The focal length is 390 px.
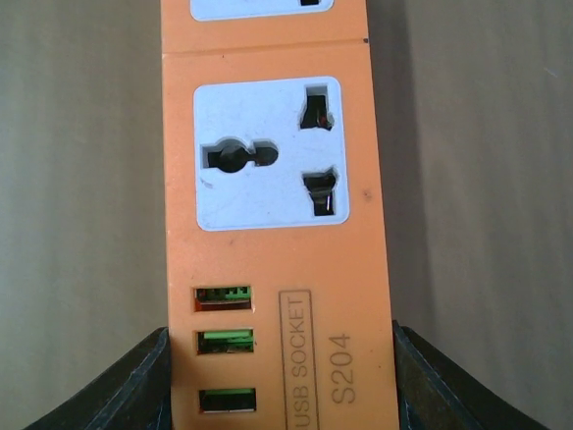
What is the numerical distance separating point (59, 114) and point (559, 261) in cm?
17.4

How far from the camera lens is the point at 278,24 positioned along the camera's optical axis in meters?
0.091

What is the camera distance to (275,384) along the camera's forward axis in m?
0.082

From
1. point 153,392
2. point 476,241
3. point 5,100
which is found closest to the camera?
point 153,392

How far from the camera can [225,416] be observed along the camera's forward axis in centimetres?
8.2

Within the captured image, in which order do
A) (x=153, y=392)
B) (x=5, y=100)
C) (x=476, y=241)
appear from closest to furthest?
(x=153, y=392) < (x=5, y=100) < (x=476, y=241)

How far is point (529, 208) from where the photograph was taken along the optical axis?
137mm

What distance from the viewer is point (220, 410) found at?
83 mm

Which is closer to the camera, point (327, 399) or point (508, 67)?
point (327, 399)

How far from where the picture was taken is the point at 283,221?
8.7 centimetres

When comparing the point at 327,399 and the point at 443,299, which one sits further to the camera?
the point at 443,299

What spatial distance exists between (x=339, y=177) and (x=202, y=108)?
0.036m

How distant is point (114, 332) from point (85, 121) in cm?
6.3

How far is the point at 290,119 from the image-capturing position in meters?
0.089

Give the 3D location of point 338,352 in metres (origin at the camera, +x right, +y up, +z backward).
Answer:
(0.011, -0.030, -0.083)

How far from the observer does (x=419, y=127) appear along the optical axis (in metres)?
0.134

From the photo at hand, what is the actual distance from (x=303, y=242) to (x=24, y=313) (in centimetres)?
8.2

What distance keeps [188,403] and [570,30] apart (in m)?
0.186

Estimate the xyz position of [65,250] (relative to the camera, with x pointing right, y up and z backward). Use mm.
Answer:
(-64, -10, -109)

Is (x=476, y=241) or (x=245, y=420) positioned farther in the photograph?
(x=476, y=241)

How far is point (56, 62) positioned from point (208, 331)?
0.309 feet

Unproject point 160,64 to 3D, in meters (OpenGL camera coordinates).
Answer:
(-0.040, 0.047, -0.120)

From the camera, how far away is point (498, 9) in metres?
0.145
